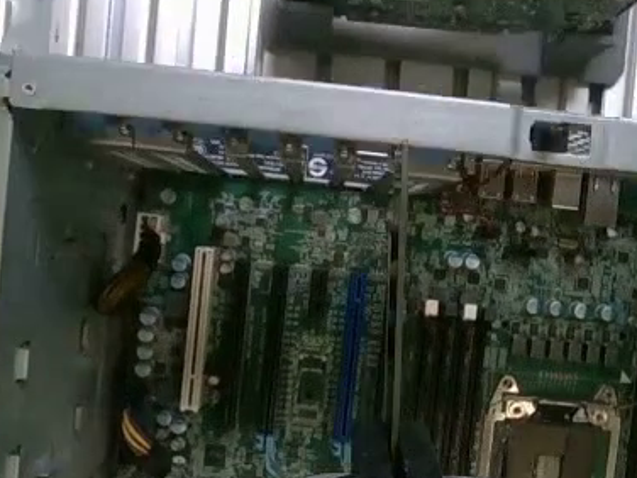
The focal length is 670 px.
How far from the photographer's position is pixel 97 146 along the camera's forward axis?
26.5 cm

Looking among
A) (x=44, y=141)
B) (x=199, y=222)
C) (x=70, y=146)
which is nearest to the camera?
(x=44, y=141)

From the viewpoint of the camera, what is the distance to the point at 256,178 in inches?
14.08

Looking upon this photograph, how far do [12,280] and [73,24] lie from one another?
203 mm

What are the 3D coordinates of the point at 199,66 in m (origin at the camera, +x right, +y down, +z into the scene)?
(-0.067, -0.096, 0.376)

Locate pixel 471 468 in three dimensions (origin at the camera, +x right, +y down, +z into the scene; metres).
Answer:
(0.084, 0.126, 0.362)

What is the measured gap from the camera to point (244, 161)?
0.297 m

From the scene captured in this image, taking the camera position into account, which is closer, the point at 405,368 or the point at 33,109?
the point at 33,109

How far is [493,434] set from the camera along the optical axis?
363 mm

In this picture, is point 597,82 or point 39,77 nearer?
point 39,77

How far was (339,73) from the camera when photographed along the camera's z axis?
1.242 ft

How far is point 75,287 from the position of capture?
0.942ft

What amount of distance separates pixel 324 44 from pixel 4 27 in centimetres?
17.8

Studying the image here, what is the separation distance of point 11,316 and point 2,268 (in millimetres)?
20

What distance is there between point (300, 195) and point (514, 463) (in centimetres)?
18.9

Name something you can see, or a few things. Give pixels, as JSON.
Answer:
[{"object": "ram", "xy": [397, 263]}]

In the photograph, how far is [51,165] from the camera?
0.246 meters

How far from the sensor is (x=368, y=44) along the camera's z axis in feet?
1.228
